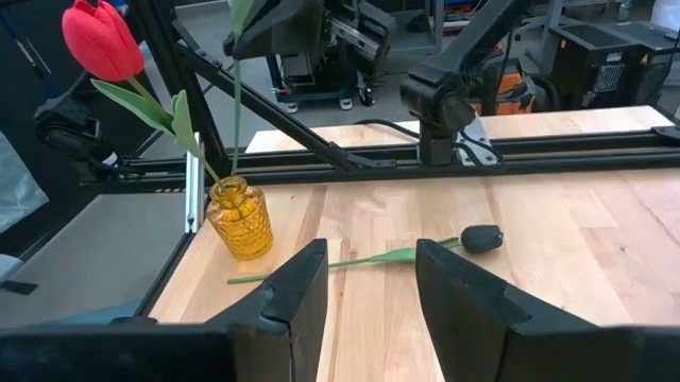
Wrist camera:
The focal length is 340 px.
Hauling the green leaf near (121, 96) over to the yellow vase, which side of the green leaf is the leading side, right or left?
right
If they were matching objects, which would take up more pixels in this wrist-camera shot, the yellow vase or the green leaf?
the green leaf
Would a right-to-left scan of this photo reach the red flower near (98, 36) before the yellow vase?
no
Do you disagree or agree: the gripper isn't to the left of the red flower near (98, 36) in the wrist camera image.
agree
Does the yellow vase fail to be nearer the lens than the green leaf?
yes
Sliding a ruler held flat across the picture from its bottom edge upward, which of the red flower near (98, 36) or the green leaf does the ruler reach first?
the green leaf
